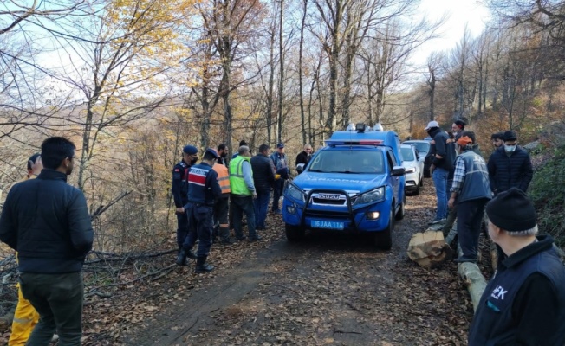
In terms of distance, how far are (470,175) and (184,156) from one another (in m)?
4.74

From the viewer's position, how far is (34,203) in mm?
2902

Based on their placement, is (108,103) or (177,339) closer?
(177,339)

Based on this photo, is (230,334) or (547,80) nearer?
(230,334)

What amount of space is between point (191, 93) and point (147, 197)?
798 centimetres

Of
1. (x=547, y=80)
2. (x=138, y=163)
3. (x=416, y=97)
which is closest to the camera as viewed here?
(x=547, y=80)

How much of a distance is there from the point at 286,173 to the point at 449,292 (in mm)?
6287

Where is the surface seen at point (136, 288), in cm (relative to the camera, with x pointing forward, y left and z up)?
(552, 224, -177)

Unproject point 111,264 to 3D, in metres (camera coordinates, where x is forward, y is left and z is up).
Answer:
(6.38, 3.03, -1.62)

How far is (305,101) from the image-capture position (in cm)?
3488

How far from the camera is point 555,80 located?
1258 centimetres

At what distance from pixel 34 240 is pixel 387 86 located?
30.4m

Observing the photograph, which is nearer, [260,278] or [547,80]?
[260,278]

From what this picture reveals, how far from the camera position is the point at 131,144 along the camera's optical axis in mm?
15062

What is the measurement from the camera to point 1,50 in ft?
15.4

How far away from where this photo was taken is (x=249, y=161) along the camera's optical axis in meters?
7.79

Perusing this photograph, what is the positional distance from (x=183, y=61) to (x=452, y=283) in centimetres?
1021

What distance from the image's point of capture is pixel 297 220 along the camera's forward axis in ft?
21.6

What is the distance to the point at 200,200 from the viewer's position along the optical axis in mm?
5805

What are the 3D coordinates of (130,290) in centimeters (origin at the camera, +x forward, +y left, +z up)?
(546, 231, -178)

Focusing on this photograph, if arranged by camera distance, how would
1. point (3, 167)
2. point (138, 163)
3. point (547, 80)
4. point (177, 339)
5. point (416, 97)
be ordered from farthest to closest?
point (416, 97) → point (138, 163) → point (547, 80) → point (3, 167) → point (177, 339)

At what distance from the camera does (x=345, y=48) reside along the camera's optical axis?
19.2 m

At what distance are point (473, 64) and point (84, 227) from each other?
5575cm
